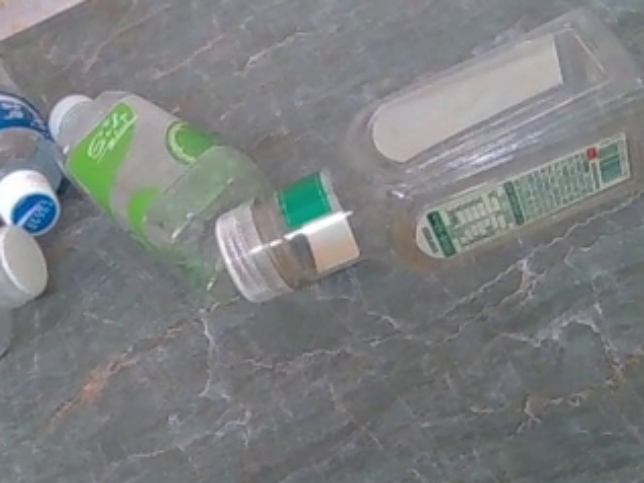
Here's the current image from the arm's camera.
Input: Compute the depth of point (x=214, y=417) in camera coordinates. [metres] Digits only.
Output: 0.326
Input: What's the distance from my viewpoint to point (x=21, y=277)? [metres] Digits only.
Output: 0.377
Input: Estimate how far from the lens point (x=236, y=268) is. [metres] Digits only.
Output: 0.313
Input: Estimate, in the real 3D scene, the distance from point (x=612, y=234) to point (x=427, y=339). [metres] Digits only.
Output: 0.078
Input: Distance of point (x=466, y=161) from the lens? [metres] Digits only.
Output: 0.285
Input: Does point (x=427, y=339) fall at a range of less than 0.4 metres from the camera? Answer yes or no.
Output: yes
